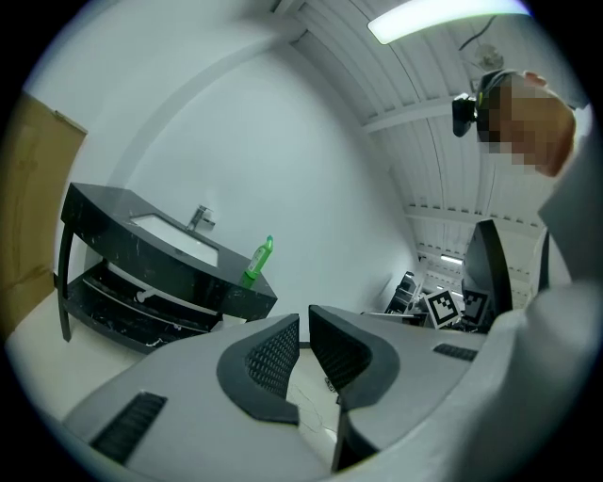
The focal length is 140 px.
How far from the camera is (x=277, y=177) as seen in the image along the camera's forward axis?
0.997 meters

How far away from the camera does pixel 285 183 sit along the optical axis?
104.3 centimetres

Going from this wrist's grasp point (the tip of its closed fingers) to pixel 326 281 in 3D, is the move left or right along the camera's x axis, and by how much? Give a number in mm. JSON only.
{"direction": "right", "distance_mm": 249}

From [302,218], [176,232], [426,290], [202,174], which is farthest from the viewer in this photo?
[426,290]

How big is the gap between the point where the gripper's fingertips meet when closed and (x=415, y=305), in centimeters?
26.4

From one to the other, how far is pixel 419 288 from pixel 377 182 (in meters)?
4.048

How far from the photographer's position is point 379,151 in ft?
5.147

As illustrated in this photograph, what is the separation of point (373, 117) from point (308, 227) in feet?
4.968

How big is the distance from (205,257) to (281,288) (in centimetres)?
77.1

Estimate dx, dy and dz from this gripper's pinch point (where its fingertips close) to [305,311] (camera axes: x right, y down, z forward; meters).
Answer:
(0.024, 0.723, 1.329)

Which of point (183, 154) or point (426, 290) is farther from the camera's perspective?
point (426, 290)

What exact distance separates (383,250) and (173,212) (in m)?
2.519

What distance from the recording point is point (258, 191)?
95.2cm

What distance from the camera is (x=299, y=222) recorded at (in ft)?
3.855

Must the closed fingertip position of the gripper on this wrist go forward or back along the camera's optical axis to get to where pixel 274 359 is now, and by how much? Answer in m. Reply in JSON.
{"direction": "back", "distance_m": 0.039}

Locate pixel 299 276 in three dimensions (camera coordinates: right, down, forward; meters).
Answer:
(-0.034, 0.343, 1.290)

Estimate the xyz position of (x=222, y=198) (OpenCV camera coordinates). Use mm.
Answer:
(-520, -269, 838)

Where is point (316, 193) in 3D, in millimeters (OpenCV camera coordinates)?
(116, -400, 1202)

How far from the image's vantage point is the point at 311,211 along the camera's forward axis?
1217mm

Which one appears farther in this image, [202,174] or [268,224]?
[268,224]

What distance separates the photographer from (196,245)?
649mm

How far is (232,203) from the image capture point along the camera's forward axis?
87.8 centimetres

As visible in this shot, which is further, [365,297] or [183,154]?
[365,297]

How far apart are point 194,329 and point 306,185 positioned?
1277mm

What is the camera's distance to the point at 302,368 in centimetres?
121.2

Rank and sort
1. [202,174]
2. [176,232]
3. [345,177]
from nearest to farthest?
[176,232] < [202,174] < [345,177]

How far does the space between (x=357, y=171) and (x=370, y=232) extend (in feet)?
2.615
